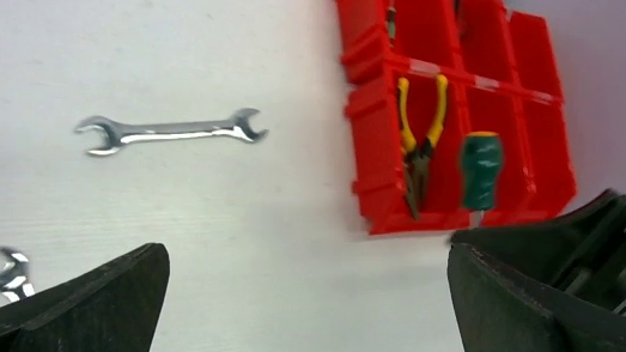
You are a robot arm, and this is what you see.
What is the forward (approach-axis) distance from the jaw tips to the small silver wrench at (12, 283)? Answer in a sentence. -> Moving straight along its axis, the tool tip reaches the level of the small silver wrench at (12, 283) after 8.0 centimeters.
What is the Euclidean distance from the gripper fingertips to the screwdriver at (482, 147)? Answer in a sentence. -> From the fingertips, the distance to the screwdriver at (482, 147) comes to 25.3 centimeters.
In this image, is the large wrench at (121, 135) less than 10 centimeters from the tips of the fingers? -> No
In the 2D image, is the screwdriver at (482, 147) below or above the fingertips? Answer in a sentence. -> In the 2D image, the screwdriver at (482, 147) is above the fingertips.
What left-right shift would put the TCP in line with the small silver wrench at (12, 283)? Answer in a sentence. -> Lining my fingers up with the small silver wrench at (12, 283) takes a sideways move of 21.4 centimeters to the left.
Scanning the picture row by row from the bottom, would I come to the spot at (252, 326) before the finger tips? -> Yes.
